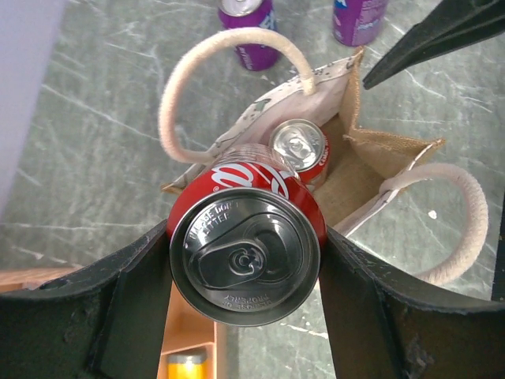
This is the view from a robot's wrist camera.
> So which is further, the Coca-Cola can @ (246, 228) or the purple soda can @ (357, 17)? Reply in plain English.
The purple soda can is farther.
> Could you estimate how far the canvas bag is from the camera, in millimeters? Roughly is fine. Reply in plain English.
The camera is 293 mm from the canvas bag.
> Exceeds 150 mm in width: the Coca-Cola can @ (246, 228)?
No
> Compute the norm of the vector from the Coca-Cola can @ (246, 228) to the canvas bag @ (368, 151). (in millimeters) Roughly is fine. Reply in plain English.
Roughly 222 mm.
